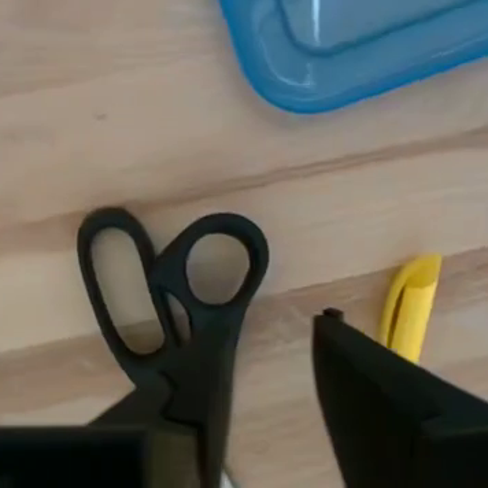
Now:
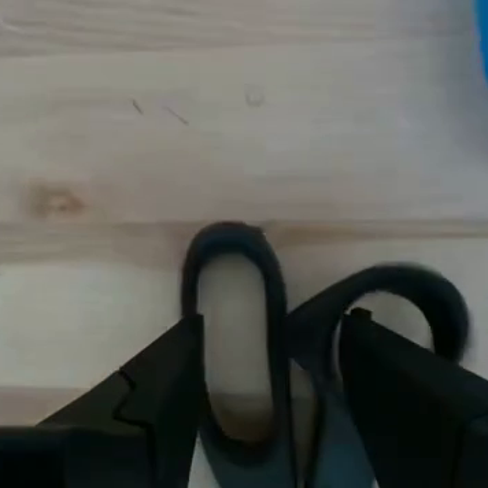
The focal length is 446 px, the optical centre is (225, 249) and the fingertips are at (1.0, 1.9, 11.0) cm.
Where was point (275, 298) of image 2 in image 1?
[145, 253]
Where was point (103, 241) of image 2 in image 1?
[13, 239]
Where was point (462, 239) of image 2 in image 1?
[254, 188]
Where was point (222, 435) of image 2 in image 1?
[132, 353]
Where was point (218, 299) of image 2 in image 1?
[106, 263]
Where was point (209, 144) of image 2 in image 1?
[74, 154]
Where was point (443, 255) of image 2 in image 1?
[244, 201]
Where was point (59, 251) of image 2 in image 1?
out of view
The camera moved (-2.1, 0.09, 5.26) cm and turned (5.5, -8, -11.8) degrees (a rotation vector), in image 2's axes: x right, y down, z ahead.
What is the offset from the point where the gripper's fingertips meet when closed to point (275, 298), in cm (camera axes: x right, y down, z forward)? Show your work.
In image 1: (145, 253)
Lens distortion: small
With the camera's turn undone = (145, 253) rotated by (-5.5, 8, 11.8) degrees = (204, 285)
Parallax in x = 204 - 275 = -71 px
Pixels from centre = 204 - 225 = -21 px
Depth = (focal length * move right - pixels from centre * move ahead) / parallax = (446 * (-2.1) - (-21) * 5.26) / (-71) = (-936.6 - (-110.46)) / (-71) = -826.14 / (-71) = 11.6 cm
Right of the camera = (x - centre x) * depth / focal length = (275 - 225) * 11.6 / 446 = 1.3 cm
Down from the camera = (y - centre y) * depth / focal length = (298 - 249) * 11.6 / 446 = 1.3 cm
From the fingertips = (right, down, depth) - fingertips = (1.3, 1.3, 11.6) - (1.0, 1.9, 11.0) = (0.3, -0.6, 0.6) cm
Would closing now pinch that exact spot? maybe
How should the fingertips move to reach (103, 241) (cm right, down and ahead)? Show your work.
In image 1: (13, 239)
Lens distortion: small, but the parallax is too slight for a reliable depth
Depth ≈ 12.2 cm
Right of the camera = (x - centre x) * depth / focal length = (103 - 225) * 12.2 / 446 = -3.3 cm
Down from the camera = (y - centre y) * depth / focal length = (241 - 249) * 12.2 / 446 = -0.2 cm
From the fingertips = (right, down, depth) - fingertips = (-3.3, -0.2, 12.2) - (1.0, 1.9, 11.0) = (-4.3, -2.1, 1.2) cm
Would closing now pinch that exact spot? no
